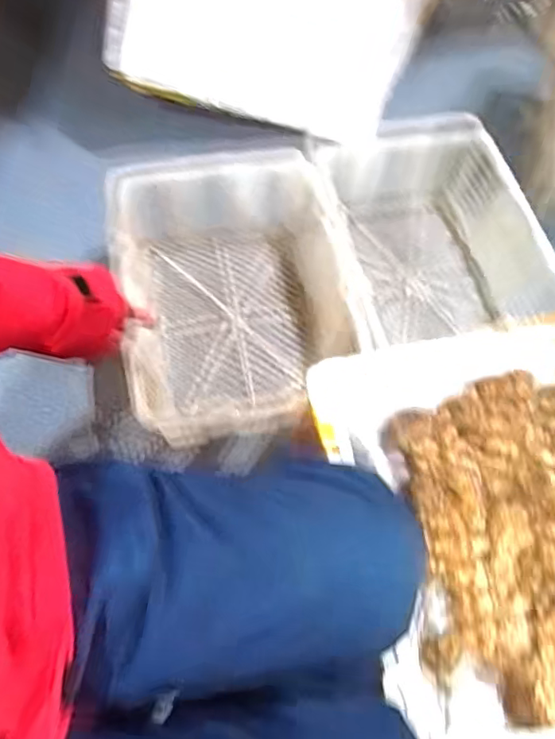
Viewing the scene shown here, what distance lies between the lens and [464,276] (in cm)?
104.0

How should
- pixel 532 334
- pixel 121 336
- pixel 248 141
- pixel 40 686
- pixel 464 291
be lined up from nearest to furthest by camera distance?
pixel 40 686 < pixel 532 334 < pixel 121 336 < pixel 464 291 < pixel 248 141

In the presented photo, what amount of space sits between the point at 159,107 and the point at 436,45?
71.4cm

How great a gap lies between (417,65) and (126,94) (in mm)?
732

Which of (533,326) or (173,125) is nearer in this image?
(533,326)

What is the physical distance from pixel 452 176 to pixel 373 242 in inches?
8.26

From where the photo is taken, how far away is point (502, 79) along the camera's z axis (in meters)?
1.34

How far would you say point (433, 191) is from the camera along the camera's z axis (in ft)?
3.63

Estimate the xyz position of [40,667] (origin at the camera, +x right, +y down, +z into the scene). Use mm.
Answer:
(-138, 174, 313)

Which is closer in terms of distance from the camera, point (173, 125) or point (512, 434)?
point (512, 434)

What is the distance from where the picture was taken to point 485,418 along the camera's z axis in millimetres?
582

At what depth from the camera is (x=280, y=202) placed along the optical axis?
0.99 metres

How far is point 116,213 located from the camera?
98.3cm

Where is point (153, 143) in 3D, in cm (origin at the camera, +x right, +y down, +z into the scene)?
(-28.0, -50.9, 120.5)

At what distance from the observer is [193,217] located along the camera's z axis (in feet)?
3.37

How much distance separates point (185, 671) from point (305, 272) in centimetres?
76.1

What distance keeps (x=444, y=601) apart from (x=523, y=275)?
67.2cm

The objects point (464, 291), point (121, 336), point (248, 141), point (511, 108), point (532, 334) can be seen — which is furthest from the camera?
point (511, 108)

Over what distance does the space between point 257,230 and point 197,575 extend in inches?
31.66

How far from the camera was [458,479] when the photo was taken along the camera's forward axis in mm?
553

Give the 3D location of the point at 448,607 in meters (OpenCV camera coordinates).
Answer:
(0.164, 0.228, 0.513)

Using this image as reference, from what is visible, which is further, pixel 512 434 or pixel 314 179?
pixel 314 179

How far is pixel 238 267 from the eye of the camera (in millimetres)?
1027
